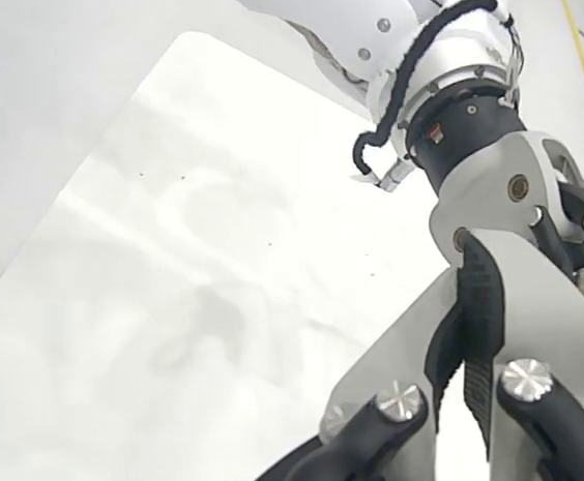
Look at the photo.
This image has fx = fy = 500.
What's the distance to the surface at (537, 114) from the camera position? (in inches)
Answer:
Approximately 106.5 in.
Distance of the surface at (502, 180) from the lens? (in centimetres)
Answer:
Approximately 20.6 cm.
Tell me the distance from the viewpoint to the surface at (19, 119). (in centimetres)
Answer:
Approximately 128.1 cm.
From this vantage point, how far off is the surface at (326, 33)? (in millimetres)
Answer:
Approximately 282 mm.
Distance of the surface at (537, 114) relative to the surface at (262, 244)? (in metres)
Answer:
Approximately 2.784 m.
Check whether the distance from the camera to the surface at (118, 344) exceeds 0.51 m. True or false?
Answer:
False.
